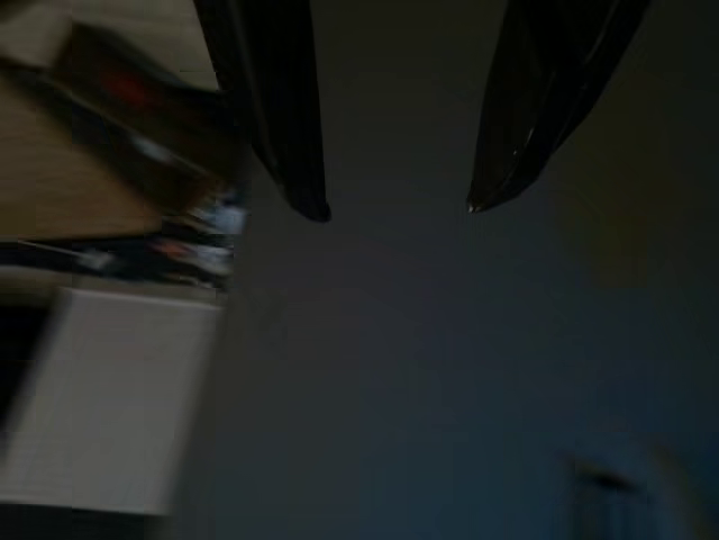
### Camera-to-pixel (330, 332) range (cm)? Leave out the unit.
38.5

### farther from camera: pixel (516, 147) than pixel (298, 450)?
no

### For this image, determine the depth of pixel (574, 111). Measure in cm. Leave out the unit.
7.3

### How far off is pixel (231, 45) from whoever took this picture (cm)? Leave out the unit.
6.5

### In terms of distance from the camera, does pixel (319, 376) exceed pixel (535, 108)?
yes

